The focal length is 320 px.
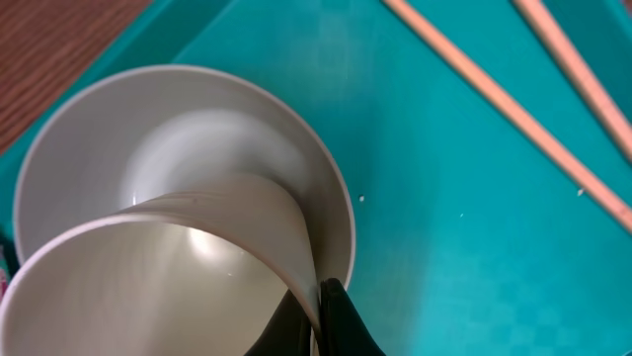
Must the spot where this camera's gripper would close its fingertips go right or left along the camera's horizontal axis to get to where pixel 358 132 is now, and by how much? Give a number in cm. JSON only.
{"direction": "right", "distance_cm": 2.1}

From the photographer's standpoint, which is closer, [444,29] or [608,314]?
[444,29]

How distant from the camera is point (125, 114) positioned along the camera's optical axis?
0.123 meters

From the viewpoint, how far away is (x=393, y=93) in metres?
0.151

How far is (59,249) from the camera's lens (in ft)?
0.264

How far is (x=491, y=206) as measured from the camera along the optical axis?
0.528ft

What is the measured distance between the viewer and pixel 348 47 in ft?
0.483

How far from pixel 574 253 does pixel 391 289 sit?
0.318 ft

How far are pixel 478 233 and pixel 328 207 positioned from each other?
7.9 centimetres

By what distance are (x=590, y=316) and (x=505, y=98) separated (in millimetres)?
130

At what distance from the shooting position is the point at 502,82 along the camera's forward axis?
14.9cm

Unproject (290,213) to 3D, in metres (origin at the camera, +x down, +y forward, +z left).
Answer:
(0.014, 0.137, 0.011)

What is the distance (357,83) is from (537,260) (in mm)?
131

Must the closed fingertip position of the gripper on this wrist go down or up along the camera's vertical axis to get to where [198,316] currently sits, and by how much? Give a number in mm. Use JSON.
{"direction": "down", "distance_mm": 22}

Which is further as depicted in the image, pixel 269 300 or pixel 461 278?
pixel 461 278

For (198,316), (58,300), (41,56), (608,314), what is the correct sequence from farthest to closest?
(608,314) > (41,56) > (198,316) > (58,300)

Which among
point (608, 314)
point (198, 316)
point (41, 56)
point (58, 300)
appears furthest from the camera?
point (608, 314)

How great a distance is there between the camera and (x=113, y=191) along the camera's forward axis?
14.1 centimetres

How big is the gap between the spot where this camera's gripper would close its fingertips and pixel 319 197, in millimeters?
65

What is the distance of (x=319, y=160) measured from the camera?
0.151 meters

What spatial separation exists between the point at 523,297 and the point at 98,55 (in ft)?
0.813

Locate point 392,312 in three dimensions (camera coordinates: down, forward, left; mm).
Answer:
(72, 172, -41)

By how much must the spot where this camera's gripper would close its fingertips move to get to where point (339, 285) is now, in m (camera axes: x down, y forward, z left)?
(-0.005, -0.008, -0.007)

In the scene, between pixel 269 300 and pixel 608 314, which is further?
pixel 608 314

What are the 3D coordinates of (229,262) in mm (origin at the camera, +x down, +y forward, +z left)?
(38, 146, 40)

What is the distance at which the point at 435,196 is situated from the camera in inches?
6.30

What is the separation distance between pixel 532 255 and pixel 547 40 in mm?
105
